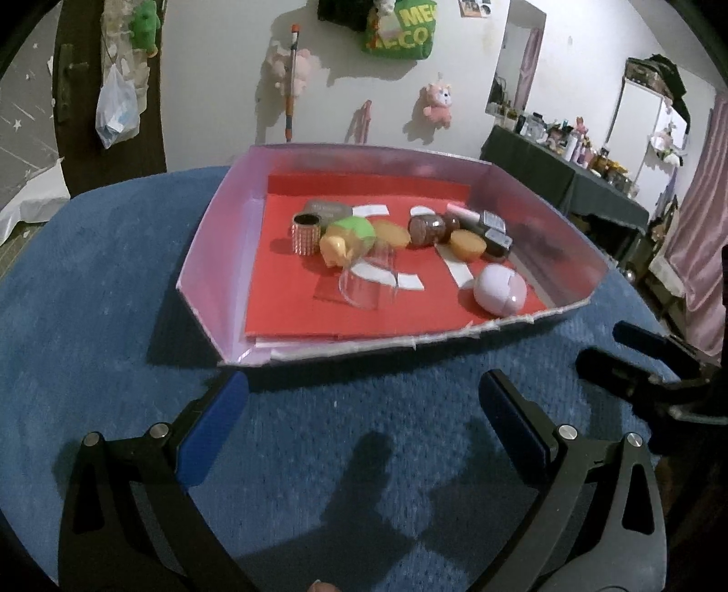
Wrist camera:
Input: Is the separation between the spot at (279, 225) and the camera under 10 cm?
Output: no
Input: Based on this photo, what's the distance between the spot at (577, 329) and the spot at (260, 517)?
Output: 29.5 cm
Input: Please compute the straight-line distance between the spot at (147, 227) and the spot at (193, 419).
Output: 27.8 cm
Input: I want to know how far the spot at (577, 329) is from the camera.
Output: 21.5 cm
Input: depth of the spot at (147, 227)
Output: 24.1 cm
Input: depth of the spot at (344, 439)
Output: 13.3 cm
